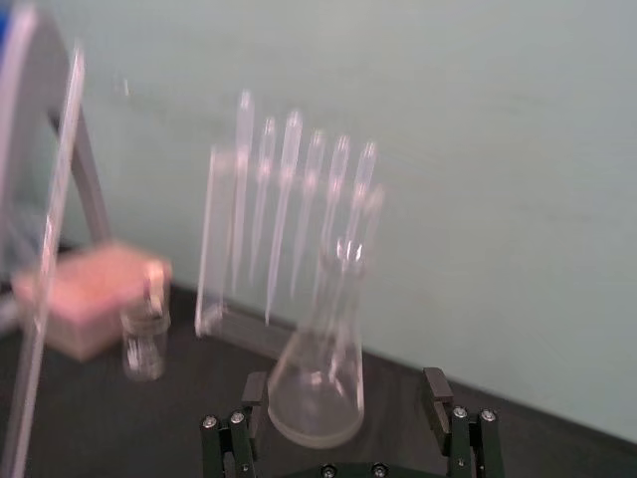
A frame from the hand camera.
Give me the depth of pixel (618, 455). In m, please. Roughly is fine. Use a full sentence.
Relative to the camera, pixel (618, 455) sits at a depth of 0.36 m.

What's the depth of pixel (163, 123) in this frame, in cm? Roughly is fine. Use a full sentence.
Relative to the camera, pixel (163, 123) sits at a depth of 74 cm.

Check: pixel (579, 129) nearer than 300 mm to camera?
No

